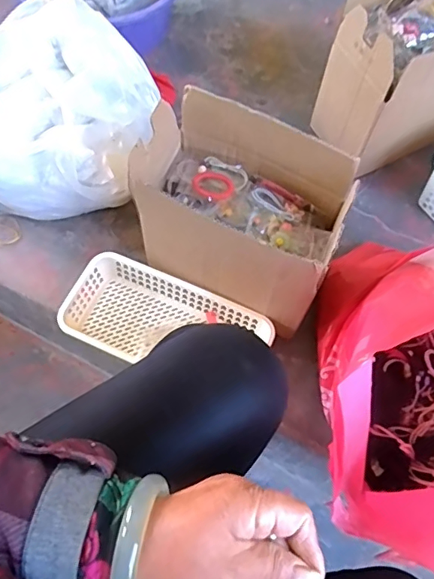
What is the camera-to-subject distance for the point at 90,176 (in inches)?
25.64

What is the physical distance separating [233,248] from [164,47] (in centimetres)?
57.1

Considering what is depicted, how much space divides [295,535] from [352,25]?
64.6 cm

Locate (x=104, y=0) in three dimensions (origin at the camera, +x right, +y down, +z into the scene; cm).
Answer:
(-19.5, -49.6, 88.3)

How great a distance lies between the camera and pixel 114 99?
733 millimetres

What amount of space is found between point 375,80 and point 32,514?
0.669 m

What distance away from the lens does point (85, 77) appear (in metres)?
0.704

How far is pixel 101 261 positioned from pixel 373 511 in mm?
456

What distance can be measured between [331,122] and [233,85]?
0.215 metres

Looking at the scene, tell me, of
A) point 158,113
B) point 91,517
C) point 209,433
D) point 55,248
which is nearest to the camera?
point 91,517

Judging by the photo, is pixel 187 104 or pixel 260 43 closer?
pixel 187 104

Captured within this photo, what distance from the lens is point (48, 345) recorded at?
2.837 feet

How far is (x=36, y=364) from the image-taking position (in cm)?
86.1

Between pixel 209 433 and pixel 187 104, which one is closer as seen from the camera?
pixel 209 433

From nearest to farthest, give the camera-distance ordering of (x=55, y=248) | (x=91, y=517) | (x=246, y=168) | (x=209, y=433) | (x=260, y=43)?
(x=91, y=517)
(x=209, y=433)
(x=246, y=168)
(x=55, y=248)
(x=260, y=43)

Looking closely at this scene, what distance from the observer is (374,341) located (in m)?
0.421

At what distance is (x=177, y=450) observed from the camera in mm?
405

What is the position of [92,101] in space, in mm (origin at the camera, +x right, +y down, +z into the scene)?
(-178, -267, 724)

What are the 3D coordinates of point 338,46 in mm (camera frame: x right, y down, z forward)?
(167, -336, 719)

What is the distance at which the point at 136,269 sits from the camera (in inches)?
26.96

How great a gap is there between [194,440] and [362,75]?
22.06 inches

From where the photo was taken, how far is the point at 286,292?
565mm
